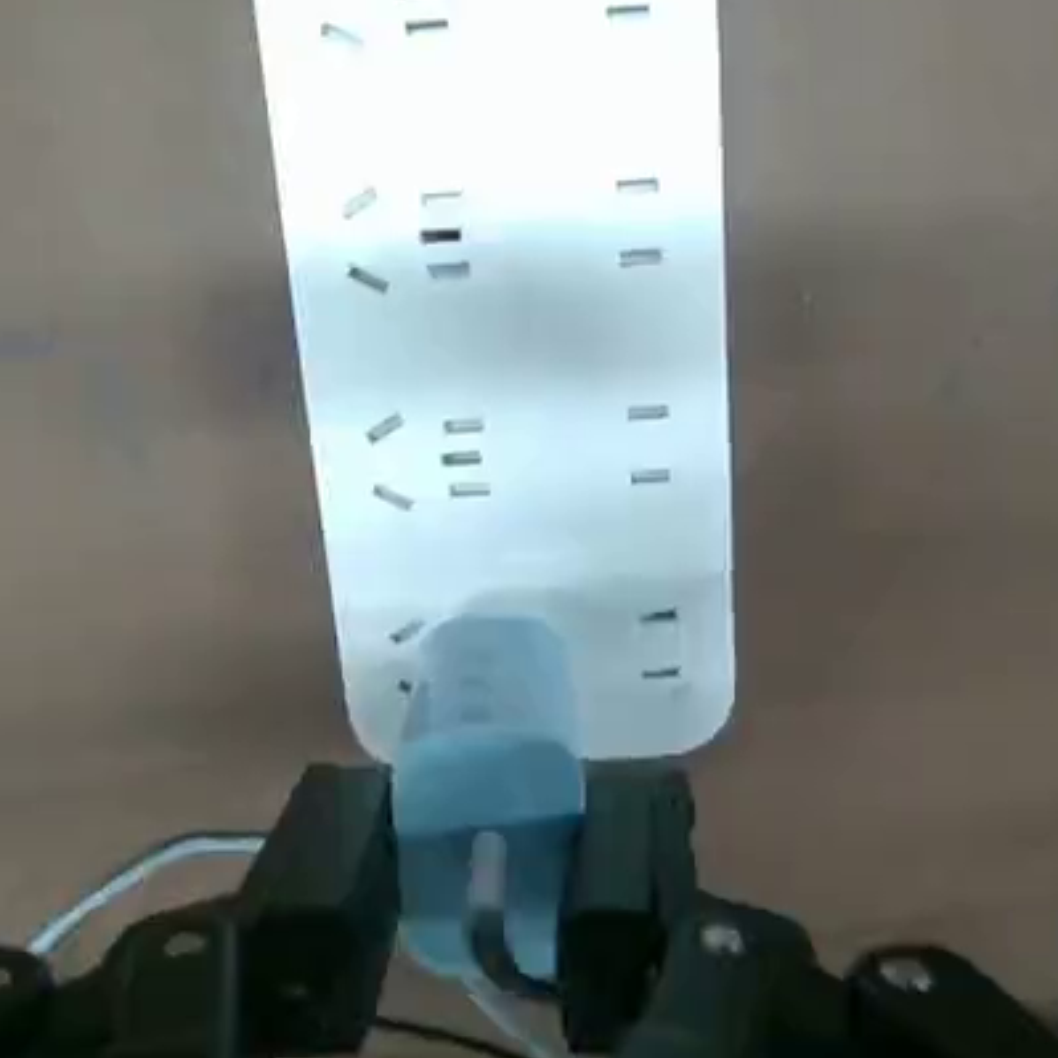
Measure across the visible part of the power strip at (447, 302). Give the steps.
Real size ≈ 8.0 cm
Edge pixels: (292, 307), (724, 295)
Size in the image = sqrt((724 - 292)^2 + (307 - 295)^2) = 432 px
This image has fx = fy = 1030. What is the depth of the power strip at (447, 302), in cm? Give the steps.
Depth = focal length * real size / size in the image = 1030 * 8.0 / 432 = 19.1 cm
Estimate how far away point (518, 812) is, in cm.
13.0
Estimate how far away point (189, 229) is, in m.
0.207
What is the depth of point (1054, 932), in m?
0.258
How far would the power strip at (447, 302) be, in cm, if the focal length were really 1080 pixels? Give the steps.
Depth = focal length * real size / size in the image = 1080 * 8.0 / 432 = 20.0 cm
